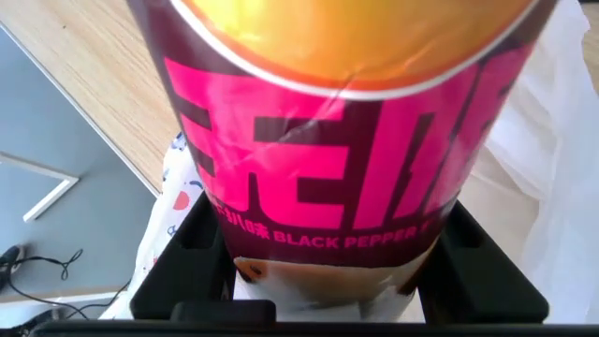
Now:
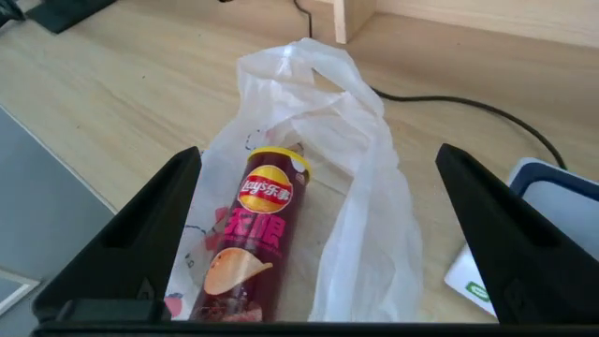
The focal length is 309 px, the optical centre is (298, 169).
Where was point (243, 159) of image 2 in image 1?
hidden
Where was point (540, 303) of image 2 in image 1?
on the gripper
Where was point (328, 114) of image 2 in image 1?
hidden
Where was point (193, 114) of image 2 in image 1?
hidden
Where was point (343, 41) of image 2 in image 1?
out of view
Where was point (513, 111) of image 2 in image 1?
out of view
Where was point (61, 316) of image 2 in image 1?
on the gripper
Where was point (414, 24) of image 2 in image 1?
out of view
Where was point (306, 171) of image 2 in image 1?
hidden
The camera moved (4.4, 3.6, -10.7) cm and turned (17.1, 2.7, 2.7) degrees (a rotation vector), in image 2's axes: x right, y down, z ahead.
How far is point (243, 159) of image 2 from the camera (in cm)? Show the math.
In image 1: hidden, so can't triangulate
Estimated depth ≈ 34.3 cm
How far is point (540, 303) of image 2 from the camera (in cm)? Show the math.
In image 1: it moves with the camera, so can't triangulate
Estimated depth ≈ 7.1 cm
